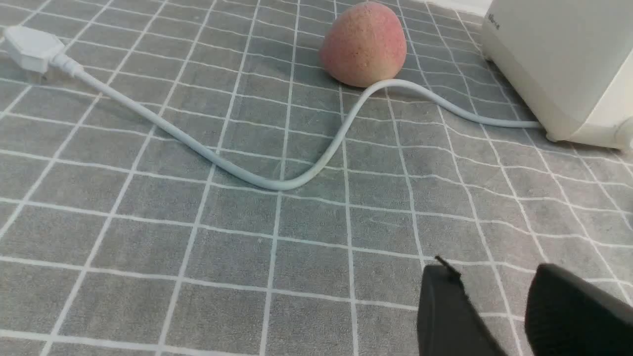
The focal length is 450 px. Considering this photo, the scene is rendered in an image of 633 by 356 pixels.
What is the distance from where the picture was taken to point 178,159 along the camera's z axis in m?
0.309

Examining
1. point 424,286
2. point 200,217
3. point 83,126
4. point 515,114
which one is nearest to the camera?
point 424,286

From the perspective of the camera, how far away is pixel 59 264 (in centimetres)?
23.4

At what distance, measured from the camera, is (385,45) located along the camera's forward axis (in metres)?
0.401

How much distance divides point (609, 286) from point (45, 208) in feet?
1.203

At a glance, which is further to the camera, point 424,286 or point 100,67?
point 100,67

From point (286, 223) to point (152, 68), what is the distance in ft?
0.650

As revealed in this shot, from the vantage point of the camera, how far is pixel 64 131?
0.304 m

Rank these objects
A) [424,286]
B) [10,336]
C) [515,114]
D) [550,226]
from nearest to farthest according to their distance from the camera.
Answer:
[424,286], [10,336], [550,226], [515,114]

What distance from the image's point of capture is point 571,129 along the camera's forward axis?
1.356ft

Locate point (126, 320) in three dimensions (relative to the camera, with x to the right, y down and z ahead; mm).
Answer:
(-95, 67, 220)

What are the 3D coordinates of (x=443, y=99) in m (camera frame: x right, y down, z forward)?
(0.123, -0.083, 0.441)

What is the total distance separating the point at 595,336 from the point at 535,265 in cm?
24.5

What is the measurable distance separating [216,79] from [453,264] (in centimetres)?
25.2

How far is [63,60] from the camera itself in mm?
332

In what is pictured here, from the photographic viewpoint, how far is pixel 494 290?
0.936 ft

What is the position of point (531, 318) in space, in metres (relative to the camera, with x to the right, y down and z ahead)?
(0.054, 0.034, 0.113)

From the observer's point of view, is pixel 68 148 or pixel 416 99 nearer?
pixel 68 148

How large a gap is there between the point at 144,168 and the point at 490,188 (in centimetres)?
26.6

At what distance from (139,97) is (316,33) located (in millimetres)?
236

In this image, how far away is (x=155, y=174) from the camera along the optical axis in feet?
0.966

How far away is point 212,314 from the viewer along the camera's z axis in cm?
23.3
